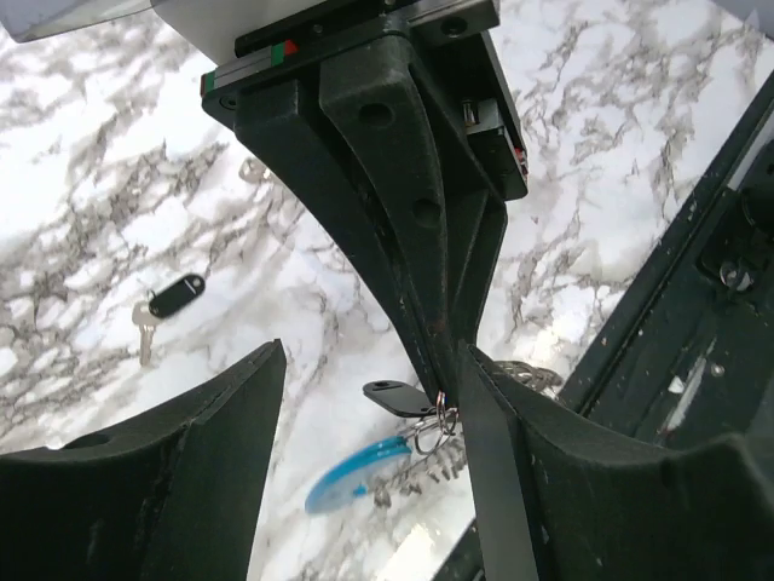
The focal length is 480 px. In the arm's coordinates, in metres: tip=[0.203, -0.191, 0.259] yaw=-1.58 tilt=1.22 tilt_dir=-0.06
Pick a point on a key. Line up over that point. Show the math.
Key: pixel (143, 320)
Where the gripper would land: (346, 423)
Gap right in the picture ≈ -0.168 m
Gap up in the picture ≈ 0.080 m
Picture right, in the arm's axes = (cos(yaw), sin(yaw)) = (cos(-1.58), sin(-1.58)) = (-0.009, -1.000)
Picture up, in the arm's axes = (-sin(yaw), cos(yaw)) = (1.000, -0.009)
Move = gap right × picture right + gap up × picture up = -0.168 × (-0.009, -1.000) + 0.080 × (1.000, -0.009) = (0.082, 0.167) m
Goal = tip + move = (0.203, -0.191) + (0.082, 0.167) = (0.285, -0.024) m
Distance to move = √(0.082² + 0.167²) = 0.186 m
Lined up already (within 0.02 m)? 0.186 ≥ 0.02, so no
